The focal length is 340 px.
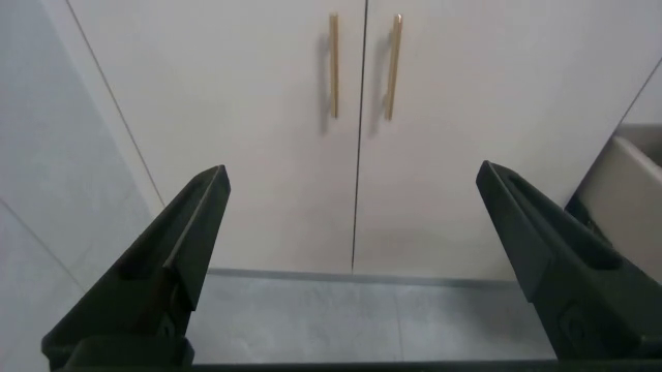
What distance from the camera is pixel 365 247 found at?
0.64 metres

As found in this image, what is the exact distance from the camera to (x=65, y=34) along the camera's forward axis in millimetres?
400

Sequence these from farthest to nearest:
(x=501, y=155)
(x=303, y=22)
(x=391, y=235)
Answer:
(x=391, y=235) > (x=501, y=155) > (x=303, y=22)

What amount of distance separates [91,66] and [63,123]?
0.260ft

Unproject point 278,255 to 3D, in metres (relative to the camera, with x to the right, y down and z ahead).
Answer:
(-0.101, 0.130, 0.655)

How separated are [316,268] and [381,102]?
1.261 ft

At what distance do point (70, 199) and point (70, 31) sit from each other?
0.21 meters

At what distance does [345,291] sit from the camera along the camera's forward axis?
2.771ft

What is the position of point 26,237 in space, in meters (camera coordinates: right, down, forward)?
(-0.353, 0.057, 0.389)

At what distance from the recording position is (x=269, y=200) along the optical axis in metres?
0.56

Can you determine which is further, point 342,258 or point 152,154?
point 342,258

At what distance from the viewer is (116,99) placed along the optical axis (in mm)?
451

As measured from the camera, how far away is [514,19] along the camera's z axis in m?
0.36

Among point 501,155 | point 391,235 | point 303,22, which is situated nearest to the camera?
point 303,22

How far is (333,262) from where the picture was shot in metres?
0.68

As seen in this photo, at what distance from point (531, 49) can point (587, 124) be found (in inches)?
5.72

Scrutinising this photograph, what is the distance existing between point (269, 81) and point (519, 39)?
290 millimetres

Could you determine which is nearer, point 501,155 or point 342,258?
point 501,155

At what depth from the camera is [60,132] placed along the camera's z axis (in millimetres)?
416

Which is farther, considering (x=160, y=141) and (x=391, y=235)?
(x=391, y=235)

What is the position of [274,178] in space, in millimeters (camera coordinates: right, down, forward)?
(-87, -16, 525)

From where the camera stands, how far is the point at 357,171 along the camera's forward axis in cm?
50.9

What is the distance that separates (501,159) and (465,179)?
2.18 inches
